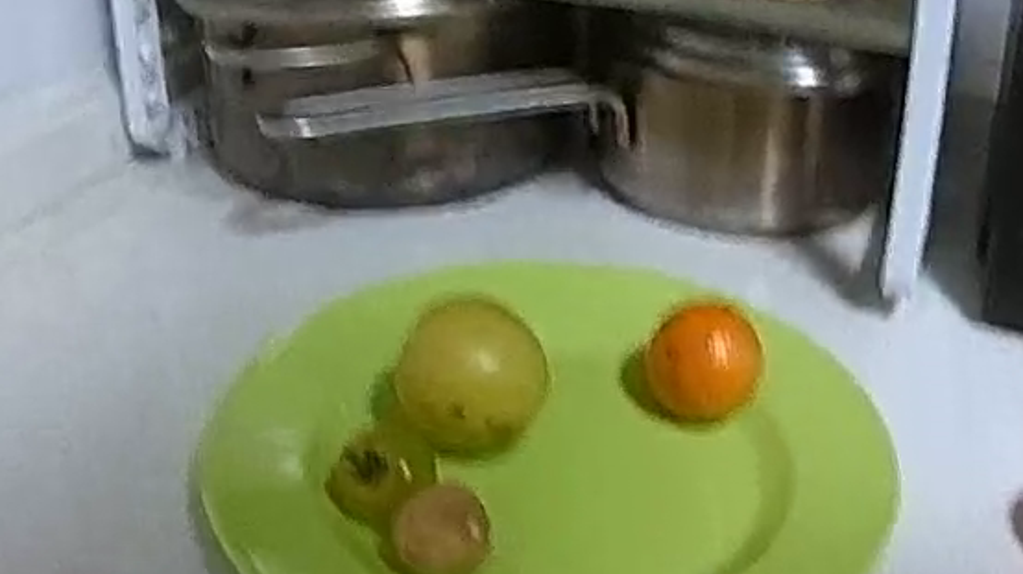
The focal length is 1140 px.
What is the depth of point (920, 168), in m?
0.386
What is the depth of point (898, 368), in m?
0.405
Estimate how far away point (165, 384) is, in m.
0.426
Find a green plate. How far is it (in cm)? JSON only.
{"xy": [650, 549], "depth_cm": 32.7}
